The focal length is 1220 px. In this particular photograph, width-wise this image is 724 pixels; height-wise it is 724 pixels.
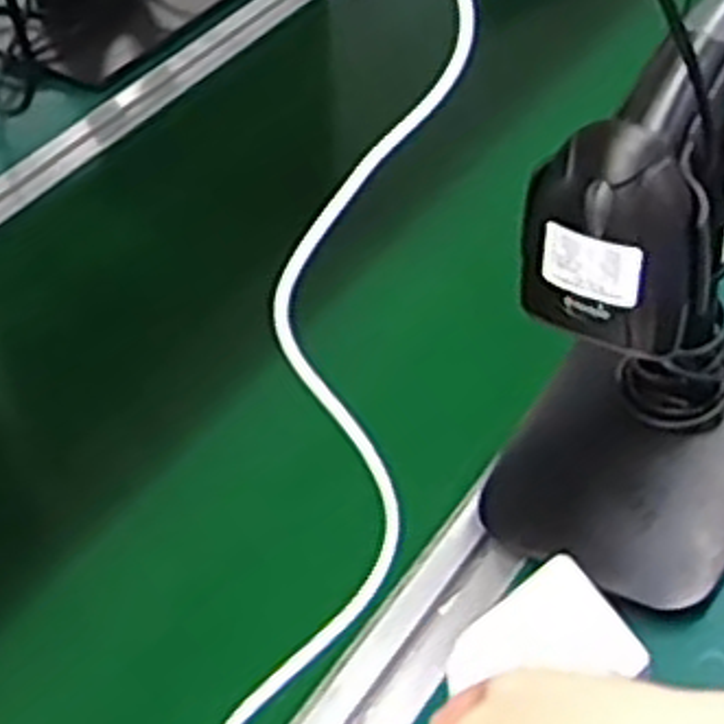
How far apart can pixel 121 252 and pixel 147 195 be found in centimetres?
5.7

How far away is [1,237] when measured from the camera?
3.222 feet

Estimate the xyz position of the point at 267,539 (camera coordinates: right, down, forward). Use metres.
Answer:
(-0.078, 0.145, 1.048)

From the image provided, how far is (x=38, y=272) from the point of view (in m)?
0.999

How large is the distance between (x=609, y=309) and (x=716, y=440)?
0.174 meters

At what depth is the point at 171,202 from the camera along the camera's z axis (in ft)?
3.141

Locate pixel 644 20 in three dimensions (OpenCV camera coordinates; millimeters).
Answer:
(327, -395, 1370)

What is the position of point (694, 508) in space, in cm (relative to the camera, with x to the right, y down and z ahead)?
(15.8, 6.8, 58.5)

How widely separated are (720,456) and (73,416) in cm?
60.8

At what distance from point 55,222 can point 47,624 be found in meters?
0.328

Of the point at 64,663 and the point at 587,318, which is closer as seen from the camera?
the point at 587,318

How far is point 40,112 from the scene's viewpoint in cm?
95.0

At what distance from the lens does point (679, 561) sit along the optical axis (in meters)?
0.572

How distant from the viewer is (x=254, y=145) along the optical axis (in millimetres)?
950

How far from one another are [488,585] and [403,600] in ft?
0.137

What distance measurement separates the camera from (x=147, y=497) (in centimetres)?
104.2

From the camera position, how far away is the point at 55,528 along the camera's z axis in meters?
1.034

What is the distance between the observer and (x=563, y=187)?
0.457 meters

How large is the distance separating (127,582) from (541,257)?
2.186ft
